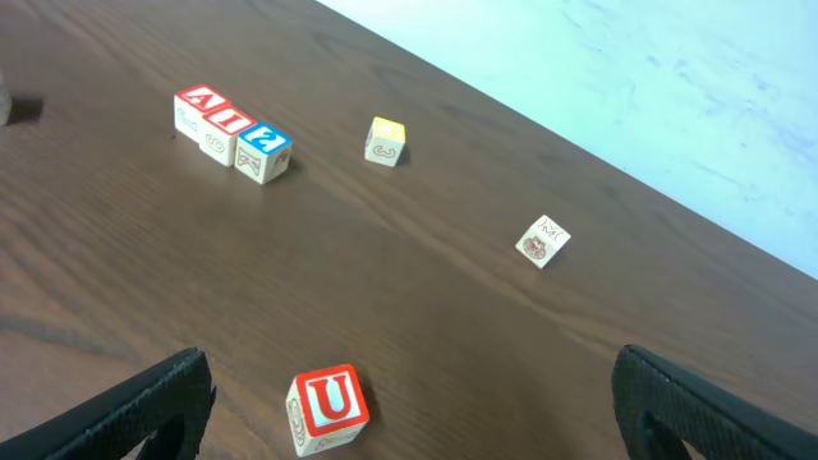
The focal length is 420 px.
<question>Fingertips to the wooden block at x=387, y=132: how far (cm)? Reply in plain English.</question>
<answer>Distance from the fingertips to the wooden block at x=387, y=132: 30.7 centimeters.</answer>
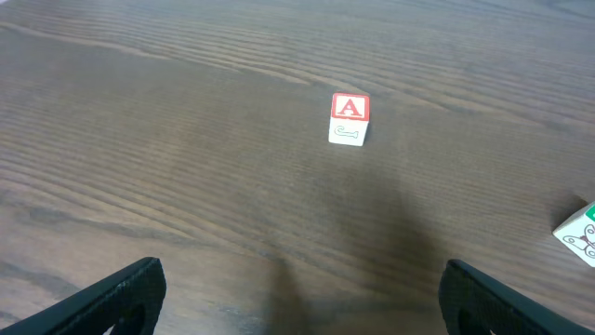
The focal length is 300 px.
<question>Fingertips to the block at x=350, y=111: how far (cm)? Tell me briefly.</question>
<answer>Distance from the fingertips to the block at x=350, y=111: 16.9 centimeters.</answer>
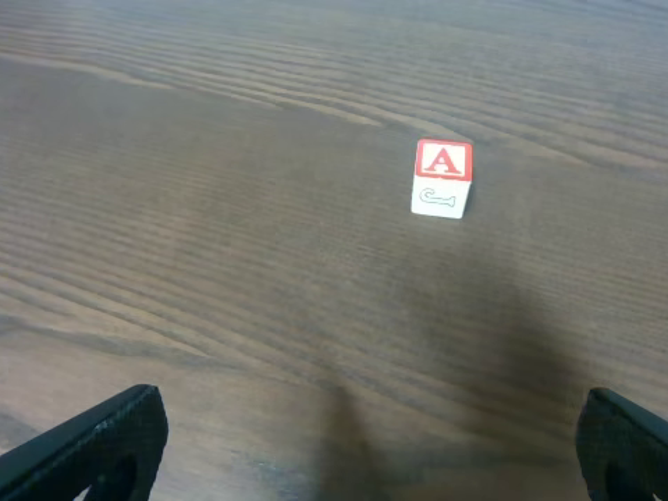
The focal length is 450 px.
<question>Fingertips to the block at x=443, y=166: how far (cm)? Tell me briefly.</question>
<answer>Distance from the fingertips to the block at x=443, y=166: 16.9 centimeters.</answer>
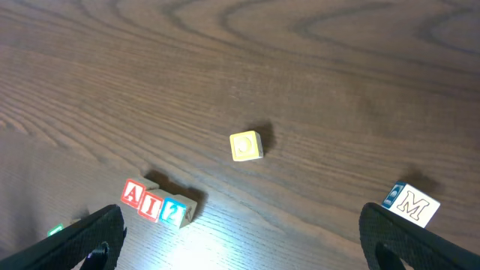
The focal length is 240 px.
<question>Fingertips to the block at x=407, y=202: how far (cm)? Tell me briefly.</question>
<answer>Distance from the fingertips to the block at x=407, y=202: 20.1 centimeters.</answer>
